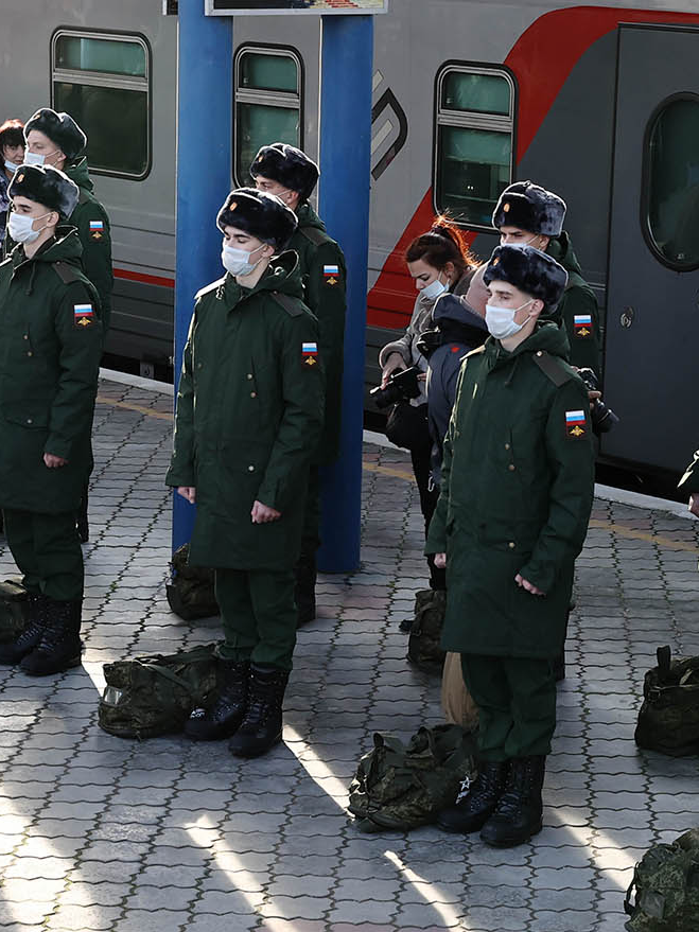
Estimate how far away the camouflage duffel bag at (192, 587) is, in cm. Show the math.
Edges: (186, 544), (198, 620)
Real span ≈ 34.5 cm
Span in the image = √((198 − 186)² + (620 − 544)²) = 77 px
Focal length ≈ 2280 px
Distance = focal length × real span / span in the image = 2280 × 34.5 / 77 = 1021.6 cm
